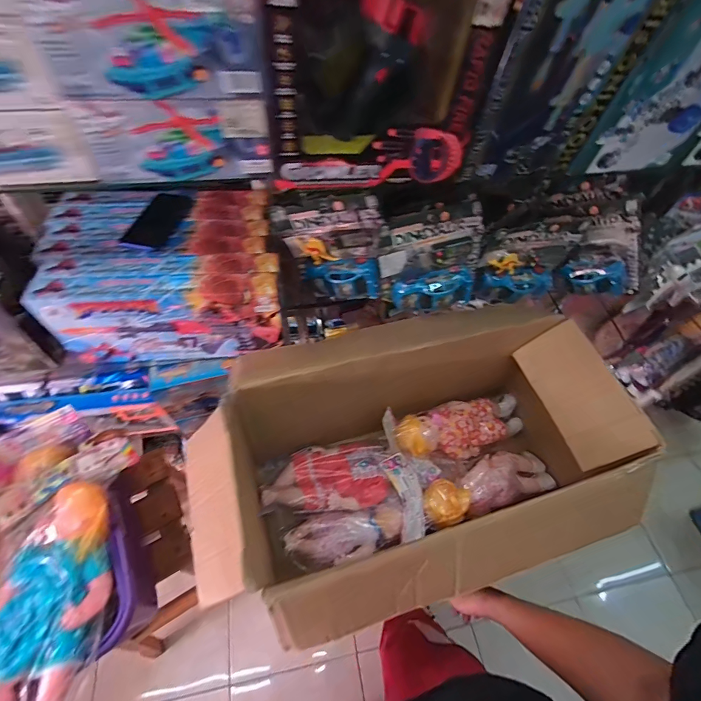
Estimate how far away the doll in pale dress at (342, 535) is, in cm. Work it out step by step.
Edge pixels: (284, 549), (402, 524)
True size ≈ 24.6 cm
Apparent size = sqrt((402 - 284)^2 + (549 - 524)^2) = 121 px
Focal length ≈ 380 px
Depth = focal length * true size / apparent size = 380 * 24.6 / 121 = 77.3 cm
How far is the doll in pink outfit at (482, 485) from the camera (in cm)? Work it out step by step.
Edge pixels: (423, 507), (544, 463)
True size ≈ 27.2 cm
Apparent size = sqrt((544 - 423)^2 + (507 - 463)^2) = 129 px
Depth = focal length * true size / apparent size = 380 * 27.2 / 129 = 80.1 cm
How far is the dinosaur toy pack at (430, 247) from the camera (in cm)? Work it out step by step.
Edge pixels: (430, 205), (430, 311)
True size ≈ 20.3 cm
Apparent size = 311 - 205 = 106 px
Depth = focal length * true size / apparent size = 380 * 20.3 / 106 = 72.8 cm
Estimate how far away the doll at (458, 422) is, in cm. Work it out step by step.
Edge pixels: (398, 447), (518, 417)
True size ≈ 28.0 cm
Apparent size = sqrt((518 - 398)^2 + (447 - 417)^2) = 124 px
Depth = focal length * true size / apparent size = 380 * 28.0 / 124 = 85.8 cm
